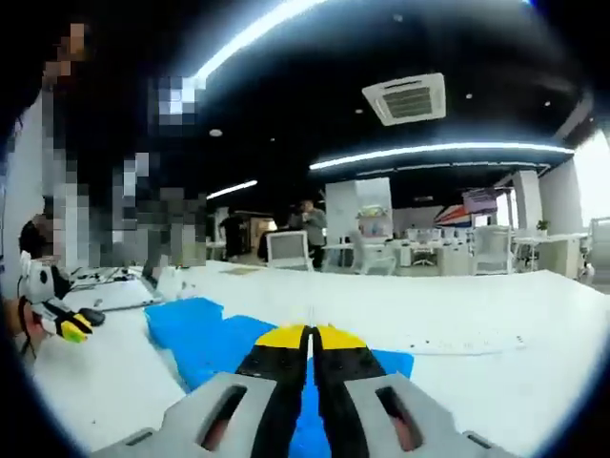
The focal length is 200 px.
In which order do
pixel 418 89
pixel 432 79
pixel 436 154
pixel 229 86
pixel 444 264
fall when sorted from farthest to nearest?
pixel 436 154 > pixel 444 264 > pixel 229 86 > pixel 418 89 > pixel 432 79

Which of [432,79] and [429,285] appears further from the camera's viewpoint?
[432,79]

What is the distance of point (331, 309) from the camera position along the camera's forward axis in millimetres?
518

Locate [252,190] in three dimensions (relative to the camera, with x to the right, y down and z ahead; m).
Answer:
(-1.441, -0.998, 4.769)

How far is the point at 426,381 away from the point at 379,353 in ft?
0.298

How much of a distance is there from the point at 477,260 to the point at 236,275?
2.256 m

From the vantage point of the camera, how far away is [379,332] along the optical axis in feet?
1.174

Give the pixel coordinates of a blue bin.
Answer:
(192, 329)

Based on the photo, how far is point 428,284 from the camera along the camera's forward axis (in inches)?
25.44

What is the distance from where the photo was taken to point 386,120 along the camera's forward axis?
7.458 feet

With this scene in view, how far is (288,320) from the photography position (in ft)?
1.486

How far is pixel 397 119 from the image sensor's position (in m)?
2.212

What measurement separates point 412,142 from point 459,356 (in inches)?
142.41

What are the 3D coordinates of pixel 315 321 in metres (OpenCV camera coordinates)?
(0.013, 0.215, 0.445)

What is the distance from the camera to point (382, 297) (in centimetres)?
58.5

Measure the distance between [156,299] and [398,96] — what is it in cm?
258.7

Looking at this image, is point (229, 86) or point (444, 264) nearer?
point (229, 86)

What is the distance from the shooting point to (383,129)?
267.1 cm
